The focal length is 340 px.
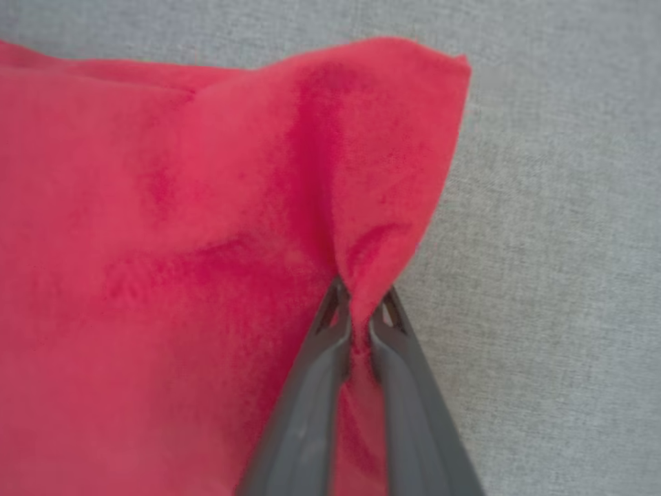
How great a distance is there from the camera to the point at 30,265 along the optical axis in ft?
0.451

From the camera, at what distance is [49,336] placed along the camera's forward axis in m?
0.136

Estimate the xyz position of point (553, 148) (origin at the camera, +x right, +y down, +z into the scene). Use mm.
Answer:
(93, -42, 133)

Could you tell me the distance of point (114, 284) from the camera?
136mm

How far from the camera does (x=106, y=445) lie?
12.7 cm

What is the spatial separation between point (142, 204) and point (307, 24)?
94 millimetres

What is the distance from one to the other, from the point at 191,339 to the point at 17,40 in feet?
0.437

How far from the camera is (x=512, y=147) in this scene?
13.3 centimetres

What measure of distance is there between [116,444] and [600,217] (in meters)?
0.211

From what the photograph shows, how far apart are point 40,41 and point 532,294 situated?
0.216 metres

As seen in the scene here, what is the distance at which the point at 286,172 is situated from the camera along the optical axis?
0.112 metres

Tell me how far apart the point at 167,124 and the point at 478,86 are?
0.120 m

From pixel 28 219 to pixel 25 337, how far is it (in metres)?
0.045

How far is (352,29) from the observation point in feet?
0.457

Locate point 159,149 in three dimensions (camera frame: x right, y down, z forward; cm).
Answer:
(-5.9, -3.4, 12.8)

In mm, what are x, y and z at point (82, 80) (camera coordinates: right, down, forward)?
(-90, -61, 136)

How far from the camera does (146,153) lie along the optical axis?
0.426 ft

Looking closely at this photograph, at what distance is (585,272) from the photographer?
12.8cm
